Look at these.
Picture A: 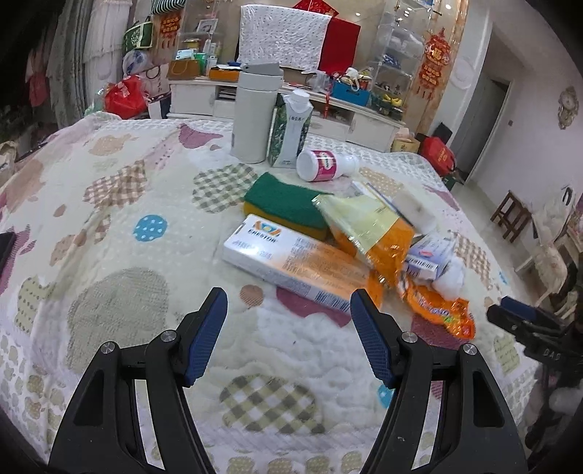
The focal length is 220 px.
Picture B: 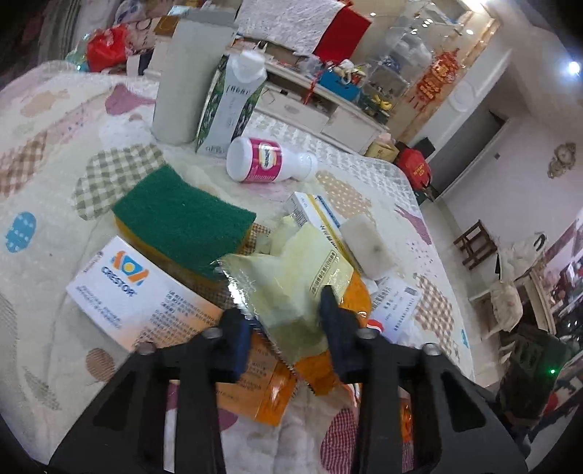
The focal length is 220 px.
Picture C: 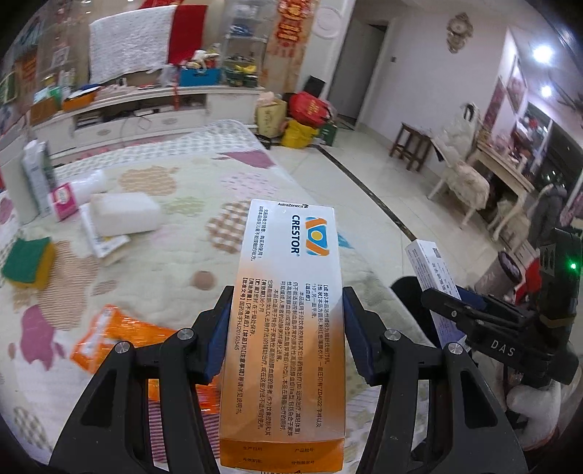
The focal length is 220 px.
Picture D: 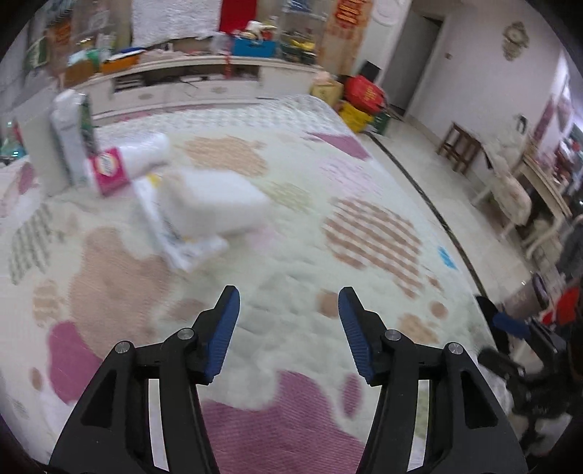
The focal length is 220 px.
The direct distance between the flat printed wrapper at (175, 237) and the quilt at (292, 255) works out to 10 cm.
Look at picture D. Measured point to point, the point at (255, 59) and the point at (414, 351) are 166 cm apart.
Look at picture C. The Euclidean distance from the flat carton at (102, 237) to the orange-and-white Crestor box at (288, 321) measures 23 cm.
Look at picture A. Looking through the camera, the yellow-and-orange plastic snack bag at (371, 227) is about 19 cm away.
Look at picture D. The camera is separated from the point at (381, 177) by 33 cm.
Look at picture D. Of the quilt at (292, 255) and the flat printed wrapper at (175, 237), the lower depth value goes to the flat printed wrapper.
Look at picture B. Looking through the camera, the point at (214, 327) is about 8 cm away.
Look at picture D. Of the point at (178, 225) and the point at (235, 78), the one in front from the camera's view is the point at (178, 225).
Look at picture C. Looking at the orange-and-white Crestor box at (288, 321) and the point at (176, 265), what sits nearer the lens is the orange-and-white Crestor box at (288, 321).
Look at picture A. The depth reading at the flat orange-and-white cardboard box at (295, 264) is 20 cm.
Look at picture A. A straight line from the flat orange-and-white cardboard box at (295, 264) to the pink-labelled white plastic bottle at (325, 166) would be 19 cm long.
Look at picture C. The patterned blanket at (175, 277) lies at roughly 21 cm from the camera.
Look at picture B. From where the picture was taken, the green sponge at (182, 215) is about 15 cm away.
